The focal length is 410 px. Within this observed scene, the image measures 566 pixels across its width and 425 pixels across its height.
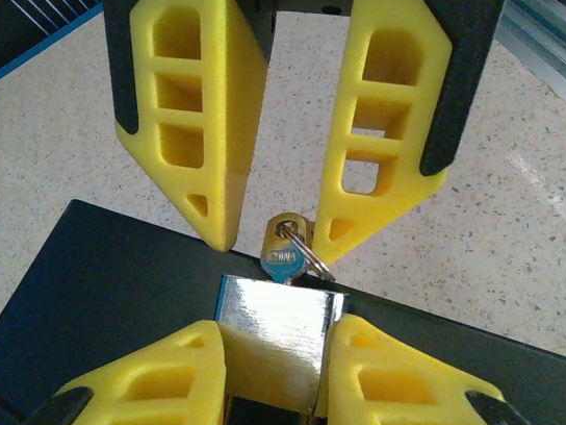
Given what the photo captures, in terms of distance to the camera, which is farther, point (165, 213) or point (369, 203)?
point (165, 213)

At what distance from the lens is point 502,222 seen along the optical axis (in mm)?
270

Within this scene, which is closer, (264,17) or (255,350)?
(255,350)

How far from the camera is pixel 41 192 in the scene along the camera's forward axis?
44.0cm

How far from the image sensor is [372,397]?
67 mm

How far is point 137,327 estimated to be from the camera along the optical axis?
12.4 centimetres

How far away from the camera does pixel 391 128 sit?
0.092 metres

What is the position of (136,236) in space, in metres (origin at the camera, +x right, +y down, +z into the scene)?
(-0.050, 0.008, 0.138)

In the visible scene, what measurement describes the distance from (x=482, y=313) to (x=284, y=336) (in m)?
0.207

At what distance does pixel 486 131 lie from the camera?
0.976 ft

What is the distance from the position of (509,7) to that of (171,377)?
1.331ft

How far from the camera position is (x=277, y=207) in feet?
1.086

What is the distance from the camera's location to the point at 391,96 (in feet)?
0.257

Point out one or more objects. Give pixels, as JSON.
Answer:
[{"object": "thin wire ring", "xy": [309, 258]}]

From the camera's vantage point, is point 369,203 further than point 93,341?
No

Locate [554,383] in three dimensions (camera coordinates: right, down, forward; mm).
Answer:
(57, 36, 87)

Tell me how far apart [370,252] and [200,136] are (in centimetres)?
20.8
